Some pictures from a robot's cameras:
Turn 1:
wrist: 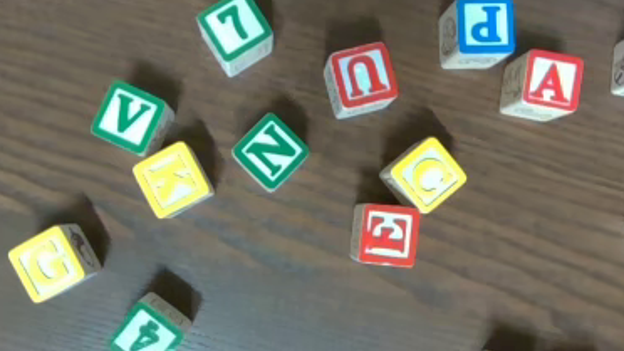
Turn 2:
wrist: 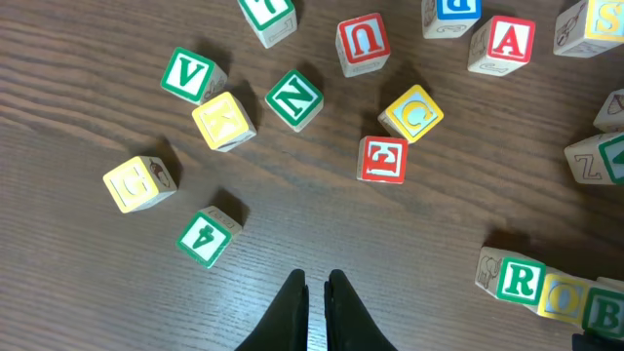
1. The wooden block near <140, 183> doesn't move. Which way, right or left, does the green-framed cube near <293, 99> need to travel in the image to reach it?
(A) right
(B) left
B
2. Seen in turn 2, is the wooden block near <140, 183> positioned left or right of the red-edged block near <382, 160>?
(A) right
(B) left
B
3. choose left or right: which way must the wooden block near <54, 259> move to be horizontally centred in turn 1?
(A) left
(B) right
B
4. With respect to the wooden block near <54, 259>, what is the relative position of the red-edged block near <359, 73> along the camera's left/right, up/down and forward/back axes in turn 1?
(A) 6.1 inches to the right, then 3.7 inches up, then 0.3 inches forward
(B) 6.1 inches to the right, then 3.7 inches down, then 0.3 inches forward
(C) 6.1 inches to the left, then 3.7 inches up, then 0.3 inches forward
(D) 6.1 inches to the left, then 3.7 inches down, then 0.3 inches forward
A
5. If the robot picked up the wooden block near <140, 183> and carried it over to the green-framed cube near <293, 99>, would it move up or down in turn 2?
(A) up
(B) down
A
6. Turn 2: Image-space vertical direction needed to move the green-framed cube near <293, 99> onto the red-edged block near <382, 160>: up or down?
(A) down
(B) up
A
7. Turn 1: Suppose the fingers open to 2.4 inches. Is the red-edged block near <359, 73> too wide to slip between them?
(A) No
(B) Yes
A
